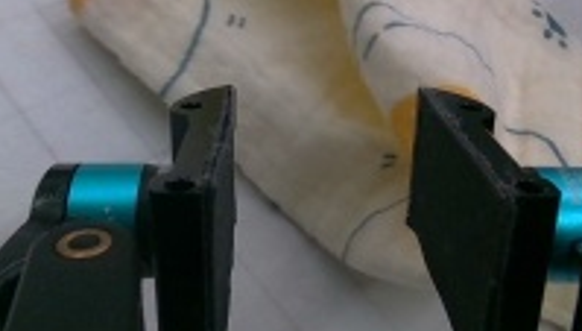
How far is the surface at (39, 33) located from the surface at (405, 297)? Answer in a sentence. I'd say 10.8 centimetres.
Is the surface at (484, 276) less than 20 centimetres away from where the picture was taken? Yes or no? Yes.
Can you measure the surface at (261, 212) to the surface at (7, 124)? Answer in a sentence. It's about 5.9 centimetres.
